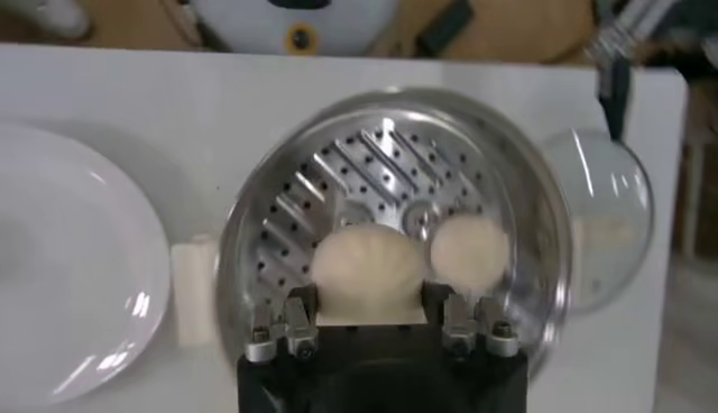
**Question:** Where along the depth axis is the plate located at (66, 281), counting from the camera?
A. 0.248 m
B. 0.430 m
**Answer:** B

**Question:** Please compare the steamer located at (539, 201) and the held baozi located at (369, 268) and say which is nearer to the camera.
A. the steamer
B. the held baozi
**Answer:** B

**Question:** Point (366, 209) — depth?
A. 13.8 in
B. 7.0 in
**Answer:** A

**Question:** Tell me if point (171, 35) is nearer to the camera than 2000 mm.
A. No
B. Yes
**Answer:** B

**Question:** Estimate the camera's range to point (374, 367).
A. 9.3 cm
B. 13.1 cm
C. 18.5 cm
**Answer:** B

